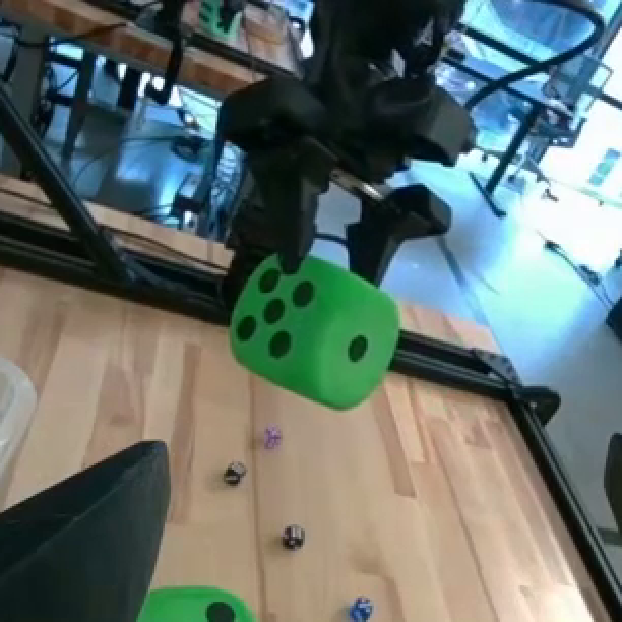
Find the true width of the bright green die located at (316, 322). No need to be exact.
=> Probably around 101 millimetres.
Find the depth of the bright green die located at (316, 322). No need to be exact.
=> The depth is 382 millimetres.
